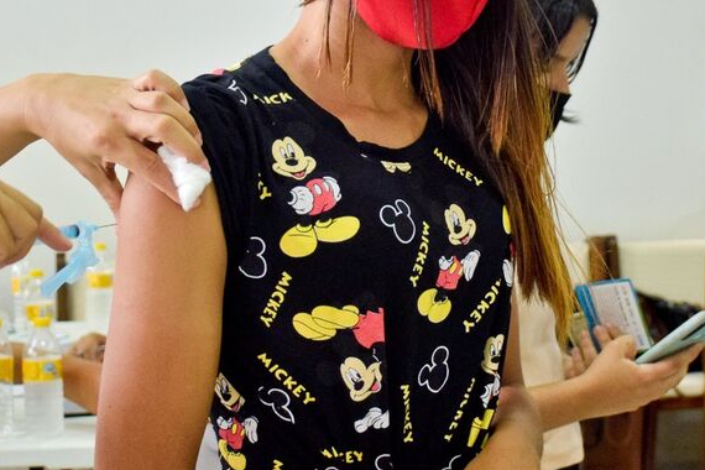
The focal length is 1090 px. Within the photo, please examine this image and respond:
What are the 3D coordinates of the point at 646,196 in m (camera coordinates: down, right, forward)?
(-0.16, 1.19, 4.35)

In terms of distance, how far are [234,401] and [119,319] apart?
0.49 feet

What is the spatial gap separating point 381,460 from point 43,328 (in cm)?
160

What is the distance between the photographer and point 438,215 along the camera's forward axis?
103 cm

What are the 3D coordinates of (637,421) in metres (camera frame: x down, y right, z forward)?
(0.63, 0.97, 3.68)

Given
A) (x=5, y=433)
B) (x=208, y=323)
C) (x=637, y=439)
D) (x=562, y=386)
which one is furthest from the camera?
(x=637, y=439)

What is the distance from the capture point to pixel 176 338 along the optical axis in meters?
0.90

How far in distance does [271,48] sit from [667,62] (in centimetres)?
353

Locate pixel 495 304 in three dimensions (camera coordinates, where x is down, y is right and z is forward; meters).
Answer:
(0.07, 0.14, 1.08)

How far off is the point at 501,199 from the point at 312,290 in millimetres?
259

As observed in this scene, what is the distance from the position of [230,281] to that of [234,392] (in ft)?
0.37

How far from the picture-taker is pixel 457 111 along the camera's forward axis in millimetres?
1154

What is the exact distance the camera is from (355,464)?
39.8 inches

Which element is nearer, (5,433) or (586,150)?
(5,433)

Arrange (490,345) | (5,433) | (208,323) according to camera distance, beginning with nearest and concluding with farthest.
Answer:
(208,323)
(490,345)
(5,433)

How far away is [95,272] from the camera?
3.59m

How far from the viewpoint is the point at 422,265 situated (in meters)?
1.01

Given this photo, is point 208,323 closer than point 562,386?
Yes

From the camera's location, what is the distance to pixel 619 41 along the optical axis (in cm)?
428

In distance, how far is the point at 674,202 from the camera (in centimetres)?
436

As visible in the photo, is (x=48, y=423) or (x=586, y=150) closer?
(x=48, y=423)

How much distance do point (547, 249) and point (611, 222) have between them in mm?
3268

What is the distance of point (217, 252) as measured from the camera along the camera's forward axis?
923mm
